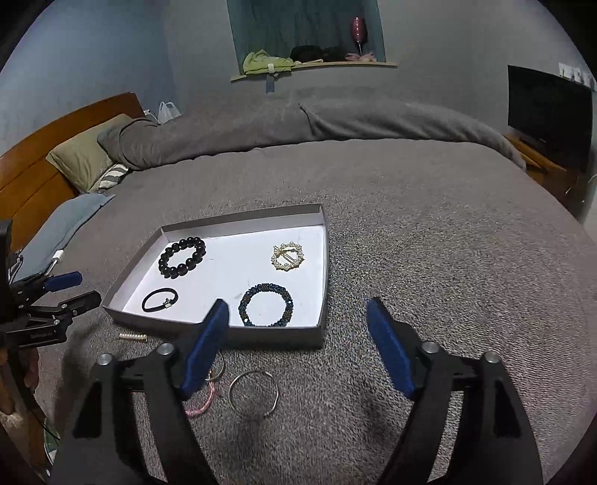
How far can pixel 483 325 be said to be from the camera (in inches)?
6.22

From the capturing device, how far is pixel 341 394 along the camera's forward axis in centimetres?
14.9

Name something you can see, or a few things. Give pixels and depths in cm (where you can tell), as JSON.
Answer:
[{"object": "gold hair clip", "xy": [133, 337], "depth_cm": 21.8}, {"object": "white tray", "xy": [325, 261], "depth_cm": 25.4}, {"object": "black bead bracelet", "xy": [182, 256]}, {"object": "black hair tie", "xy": [159, 299]}, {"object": "blue bead bracelet", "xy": [266, 305]}, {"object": "silver bangle", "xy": [254, 393]}]

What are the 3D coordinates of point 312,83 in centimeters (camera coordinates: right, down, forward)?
(15.9, -153.8, 178.6)

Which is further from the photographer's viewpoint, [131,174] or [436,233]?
[131,174]

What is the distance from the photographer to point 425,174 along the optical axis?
414 millimetres

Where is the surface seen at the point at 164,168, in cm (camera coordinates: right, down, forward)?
(-54.2, -31.4, 80.0)

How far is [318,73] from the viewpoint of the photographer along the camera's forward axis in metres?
1.722

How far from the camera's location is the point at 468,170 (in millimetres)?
410

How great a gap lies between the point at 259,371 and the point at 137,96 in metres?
2.228

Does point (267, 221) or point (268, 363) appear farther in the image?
point (267, 221)

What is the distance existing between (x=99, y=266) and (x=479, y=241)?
69.0 centimetres

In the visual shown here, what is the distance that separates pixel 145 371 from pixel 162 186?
73.1cm

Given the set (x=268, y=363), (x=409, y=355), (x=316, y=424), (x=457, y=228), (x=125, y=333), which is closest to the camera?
(x=409, y=355)

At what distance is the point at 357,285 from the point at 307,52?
2.392 meters

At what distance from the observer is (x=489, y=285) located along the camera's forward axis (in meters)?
0.189

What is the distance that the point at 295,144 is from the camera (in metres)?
0.709

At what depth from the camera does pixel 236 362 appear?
190mm
